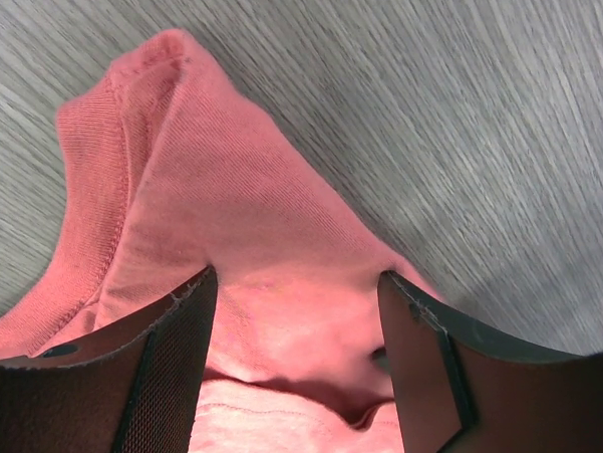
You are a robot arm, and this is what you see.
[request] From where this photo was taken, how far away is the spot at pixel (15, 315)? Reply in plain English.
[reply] Around 0.146 m.
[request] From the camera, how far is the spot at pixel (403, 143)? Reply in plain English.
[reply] 0.142 m or so.
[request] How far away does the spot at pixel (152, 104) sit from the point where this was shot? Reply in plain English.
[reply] Somewhere near 0.117 m.
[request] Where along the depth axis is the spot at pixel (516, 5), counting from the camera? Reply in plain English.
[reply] 0.126 m, roughly.
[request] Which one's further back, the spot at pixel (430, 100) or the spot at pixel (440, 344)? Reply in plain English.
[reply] That's the spot at pixel (430, 100).
